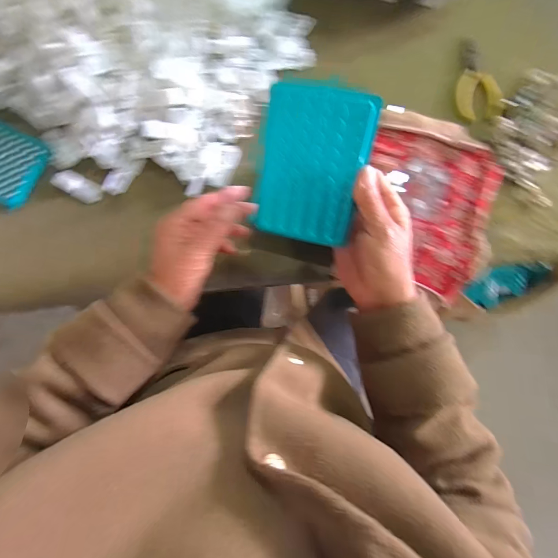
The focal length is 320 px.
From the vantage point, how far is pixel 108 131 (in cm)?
40.9

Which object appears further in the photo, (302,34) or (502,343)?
(502,343)

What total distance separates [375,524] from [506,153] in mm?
455

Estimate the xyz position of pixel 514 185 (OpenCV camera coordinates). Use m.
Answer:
(0.313, -0.125, 0.428)

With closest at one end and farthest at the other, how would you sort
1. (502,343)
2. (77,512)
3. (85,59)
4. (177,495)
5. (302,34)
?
(77,512)
(177,495)
(85,59)
(302,34)
(502,343)

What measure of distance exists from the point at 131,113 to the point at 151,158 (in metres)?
0.058

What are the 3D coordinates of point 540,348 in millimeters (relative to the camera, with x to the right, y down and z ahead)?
(893, 235, 1098)

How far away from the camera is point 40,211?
423 mm

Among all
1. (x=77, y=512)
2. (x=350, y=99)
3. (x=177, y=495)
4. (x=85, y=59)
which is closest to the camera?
(x=77, y=512)

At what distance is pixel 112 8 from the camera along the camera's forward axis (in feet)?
1.278

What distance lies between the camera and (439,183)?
41.2 centimetres

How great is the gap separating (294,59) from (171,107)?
0.585ft

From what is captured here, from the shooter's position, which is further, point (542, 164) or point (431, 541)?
point (542, 164)

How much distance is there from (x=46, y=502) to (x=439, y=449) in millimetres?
287

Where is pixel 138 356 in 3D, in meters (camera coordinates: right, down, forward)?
(-0.126, 0.069, 0.290)

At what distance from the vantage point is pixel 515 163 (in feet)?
1.367

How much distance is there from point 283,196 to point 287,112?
0.232 feet

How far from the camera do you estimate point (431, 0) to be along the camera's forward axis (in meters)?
0.437

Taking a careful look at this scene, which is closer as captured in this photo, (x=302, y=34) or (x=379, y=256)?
(x=379, y=256)

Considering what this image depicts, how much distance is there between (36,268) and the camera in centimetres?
43.1

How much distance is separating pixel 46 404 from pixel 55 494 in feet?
0.431

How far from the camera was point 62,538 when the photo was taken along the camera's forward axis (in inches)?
6.01

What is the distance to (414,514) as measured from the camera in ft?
0.624
